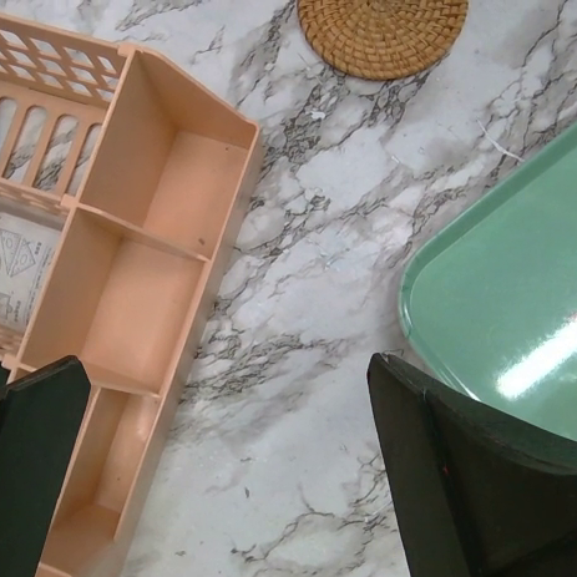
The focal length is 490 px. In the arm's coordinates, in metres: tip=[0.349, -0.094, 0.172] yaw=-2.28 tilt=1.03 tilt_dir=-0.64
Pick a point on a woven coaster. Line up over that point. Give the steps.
Woven coaster: pixel (368, 38)
Where the gripper would land: (264, 372)
Error right in the picture: about 0.069 m
Error up in the picture: about 0.212 m
Picture right, in the arm's axes = (cos(yaw), sin(yaw)) = (cos(-2.28), sin(-2.28)) = (-0.651, -0.759)
Picture up, in the arm's axes = (-sin(yaw), cos(yaw)) = (0.759, -0.651)
Move = error right * picture right + error up * picture up = 0.069 * (-0.651, -0.759) + 0.212 * (0.759, -0.651) = (0.116, -0.190) m
Target = tip + move = (0.349, -0.094) + (0.116, -0.190) = (0.465, -0.284) m
Distance to move = sqrt(0.116^2 + (-0.190)^2) = 0.223 m
Already lined up (within 0.02 m)? 0.223 >= 0.02, so no
